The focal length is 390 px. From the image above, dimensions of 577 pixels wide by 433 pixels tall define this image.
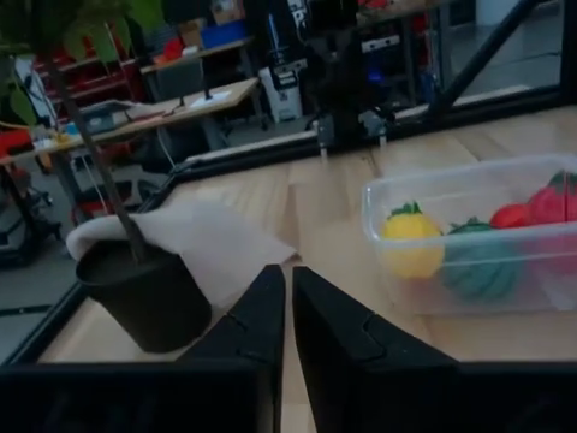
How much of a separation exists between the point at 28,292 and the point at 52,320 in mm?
2922

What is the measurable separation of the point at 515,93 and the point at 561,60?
99 mm

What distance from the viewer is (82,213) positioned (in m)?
3.54

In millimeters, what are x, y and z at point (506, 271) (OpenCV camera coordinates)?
(161, 41, 303)

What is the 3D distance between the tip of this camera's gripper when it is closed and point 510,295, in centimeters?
27.7

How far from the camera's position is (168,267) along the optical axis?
1.091ft

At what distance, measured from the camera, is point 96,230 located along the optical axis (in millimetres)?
390

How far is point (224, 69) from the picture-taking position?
15.925 ft

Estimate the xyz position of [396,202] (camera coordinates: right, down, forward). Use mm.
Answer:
(106, -14, 400)

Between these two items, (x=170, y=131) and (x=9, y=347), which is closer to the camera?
(x=9, y=347)

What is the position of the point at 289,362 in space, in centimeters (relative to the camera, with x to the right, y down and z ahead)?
(0.0, 12.9, 34.3)

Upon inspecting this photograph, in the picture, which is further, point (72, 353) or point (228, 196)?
point (228, 196)

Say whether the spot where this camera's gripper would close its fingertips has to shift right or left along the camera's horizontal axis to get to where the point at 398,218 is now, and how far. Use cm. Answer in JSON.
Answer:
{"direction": "right", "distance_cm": 9.6}

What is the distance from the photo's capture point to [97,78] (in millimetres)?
3856

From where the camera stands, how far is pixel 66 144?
2829mm

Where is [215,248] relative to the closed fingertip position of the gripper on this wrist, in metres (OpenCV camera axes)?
(-0.068, 0.009, 0.245)

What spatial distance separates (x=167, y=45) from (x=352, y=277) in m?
5.02

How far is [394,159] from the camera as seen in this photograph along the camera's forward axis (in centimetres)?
71.2

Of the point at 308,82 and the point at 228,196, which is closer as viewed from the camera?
the point at 308,82

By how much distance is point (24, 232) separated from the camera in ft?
11.23

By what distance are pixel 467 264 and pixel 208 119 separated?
2.95m

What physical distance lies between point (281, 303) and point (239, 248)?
0.29 metres

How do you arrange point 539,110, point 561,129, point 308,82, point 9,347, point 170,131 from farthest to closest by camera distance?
point 170,131, point 9,347, point 539,110, point 561,129, point 308,82

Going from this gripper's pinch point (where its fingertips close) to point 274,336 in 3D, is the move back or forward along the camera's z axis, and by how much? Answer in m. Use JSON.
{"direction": "back", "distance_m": 0.043}

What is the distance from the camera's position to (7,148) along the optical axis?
305.2 centimetres

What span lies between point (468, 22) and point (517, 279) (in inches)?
204.72

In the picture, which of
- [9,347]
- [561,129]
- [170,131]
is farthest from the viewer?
[170,131]
